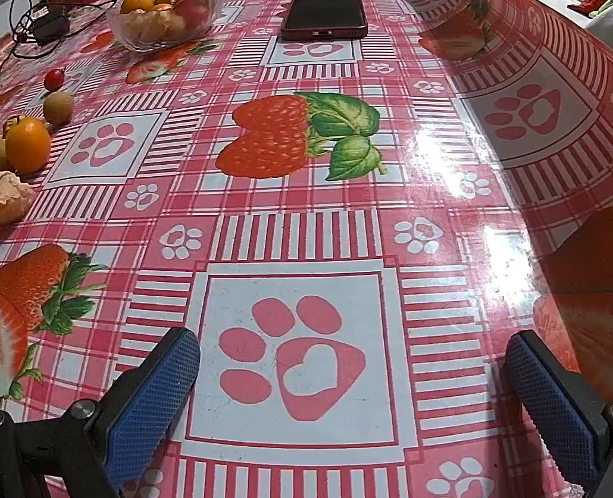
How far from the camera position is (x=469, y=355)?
0.106 meters

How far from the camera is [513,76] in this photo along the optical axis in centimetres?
17.9

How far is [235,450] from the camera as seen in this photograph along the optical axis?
9.6 cm

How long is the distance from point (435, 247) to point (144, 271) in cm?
11.5

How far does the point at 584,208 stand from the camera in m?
0.120

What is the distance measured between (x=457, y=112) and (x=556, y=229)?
0.096 metres

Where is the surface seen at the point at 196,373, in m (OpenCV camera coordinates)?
(-0.036, 0.040, 0.111)

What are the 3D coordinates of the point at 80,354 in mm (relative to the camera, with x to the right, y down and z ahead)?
(-88, 41, 118)

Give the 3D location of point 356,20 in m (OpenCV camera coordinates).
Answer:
(0.039, -0.198, 0.272)

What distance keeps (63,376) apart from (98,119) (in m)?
0.182

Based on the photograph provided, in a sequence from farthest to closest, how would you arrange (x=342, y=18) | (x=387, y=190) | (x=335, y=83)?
(x=342, y=18)
(x=335, y=83)
(x=387, y=190)

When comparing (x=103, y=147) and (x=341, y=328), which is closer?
(x=341, y=328)

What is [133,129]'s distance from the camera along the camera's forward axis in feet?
0.675

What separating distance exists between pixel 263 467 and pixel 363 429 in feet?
0.102

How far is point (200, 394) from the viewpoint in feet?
0.355

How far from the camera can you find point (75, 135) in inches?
8.31

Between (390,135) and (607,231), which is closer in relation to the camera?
(607,231)

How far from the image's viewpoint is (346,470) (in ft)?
0.293

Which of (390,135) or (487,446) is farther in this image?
(390,135)

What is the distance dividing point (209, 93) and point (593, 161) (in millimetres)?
226

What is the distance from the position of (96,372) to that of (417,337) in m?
0.114

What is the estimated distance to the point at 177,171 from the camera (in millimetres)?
176

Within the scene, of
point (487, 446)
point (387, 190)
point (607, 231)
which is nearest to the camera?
point (487, 446)
